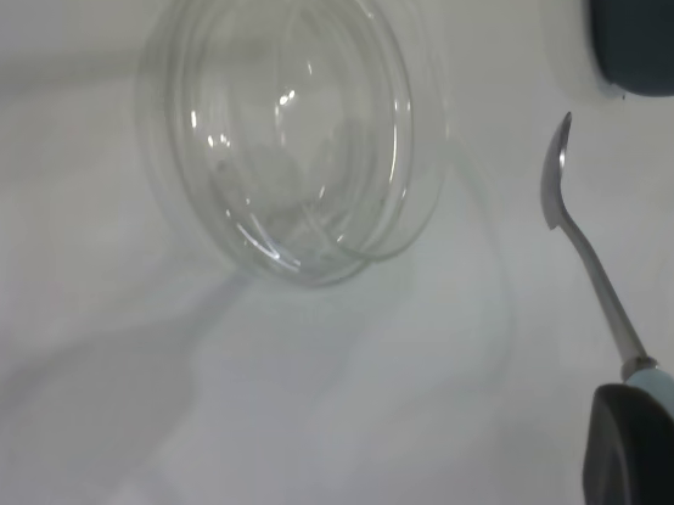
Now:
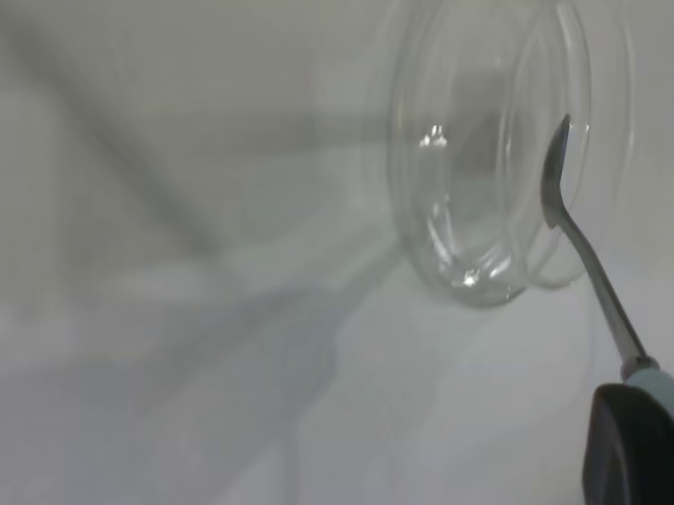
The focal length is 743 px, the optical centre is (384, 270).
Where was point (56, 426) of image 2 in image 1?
out of view
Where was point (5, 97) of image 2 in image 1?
out of view
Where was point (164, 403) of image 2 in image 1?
out of view
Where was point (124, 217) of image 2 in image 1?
out of view
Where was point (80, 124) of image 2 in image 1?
out of view
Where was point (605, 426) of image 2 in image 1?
on the gripper
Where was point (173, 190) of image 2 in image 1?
out of view
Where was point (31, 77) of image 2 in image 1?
out of view
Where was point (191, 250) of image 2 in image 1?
out of view
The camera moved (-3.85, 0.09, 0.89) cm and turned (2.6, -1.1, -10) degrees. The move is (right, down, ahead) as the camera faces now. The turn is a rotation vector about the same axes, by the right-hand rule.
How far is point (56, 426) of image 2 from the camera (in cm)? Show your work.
In image 1: out of view, so can't triangulate
Estimated depth ≈ 12.3 cm
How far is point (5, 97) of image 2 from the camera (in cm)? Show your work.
In image 1: out of view, so can't triangulate
Estimated depth ≈ 10.8 cm
